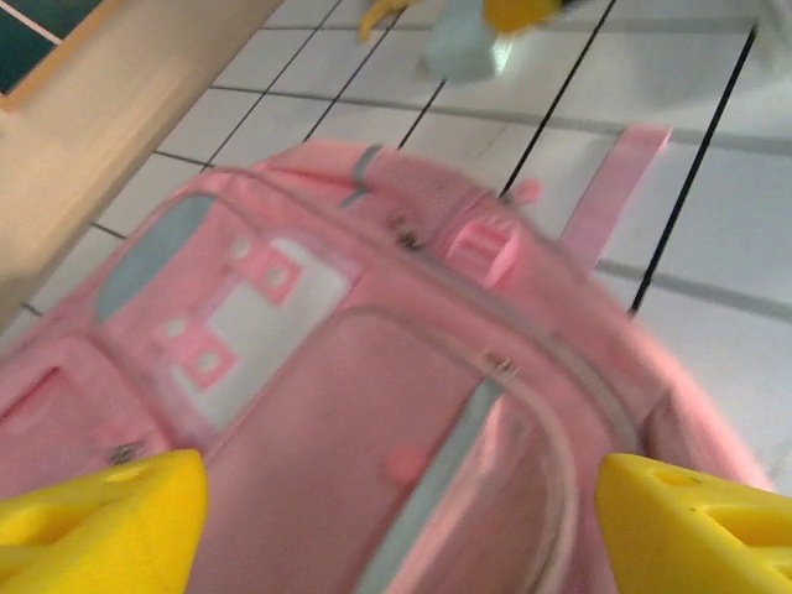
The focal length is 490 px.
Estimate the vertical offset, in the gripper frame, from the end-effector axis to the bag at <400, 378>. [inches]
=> The gripper's vertical error to the bag at <400, 378>, expressed in its own frame, is 1.9 inches down.
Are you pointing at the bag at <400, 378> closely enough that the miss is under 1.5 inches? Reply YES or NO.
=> NO
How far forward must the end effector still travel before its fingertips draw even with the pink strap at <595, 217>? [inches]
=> Depth-wise, along the approach, the pink strap at <595, 217> lies in front of the fingers by 8.3 inches.
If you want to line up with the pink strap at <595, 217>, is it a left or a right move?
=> With respect to the fingers, the pink strap at <595, 217> is located on the right.
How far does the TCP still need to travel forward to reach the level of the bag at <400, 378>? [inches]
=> Measured along the approach axis, the fingertips are short of the bag at <400, 378> by 4.0 inches.
